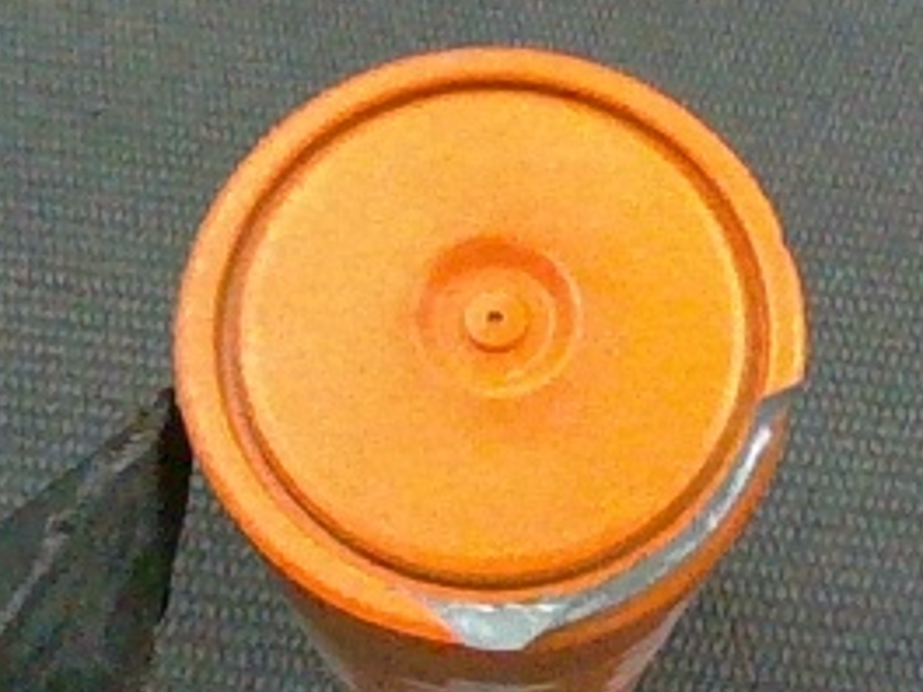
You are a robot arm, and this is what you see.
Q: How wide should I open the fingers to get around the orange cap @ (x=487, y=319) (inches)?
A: 1.7in
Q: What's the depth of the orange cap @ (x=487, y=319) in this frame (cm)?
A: 9.4cm
